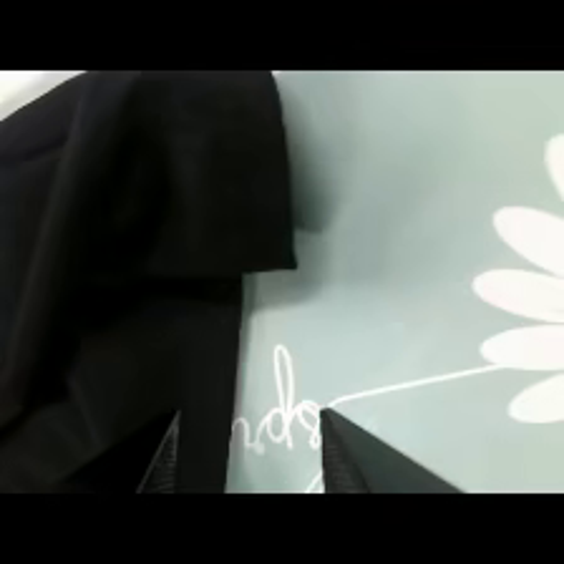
Is the point at (441, 172) at less than 10 cm from the camera? No.
Depth to the point at (502, 409), please. 20.0 cm.
Using depth, how far is the point at (502, 409) from the point at (464, 200)? 7.4 cm.
How far is the point at (441, 154) from where the picture was taken? 17.9 cm.
Is it the case that the point at (464, 200) is closer to the camera than the point at (303, 318)? Yes.
Please report the distance between the lens and the point at (474, 94). 16.8 cm.
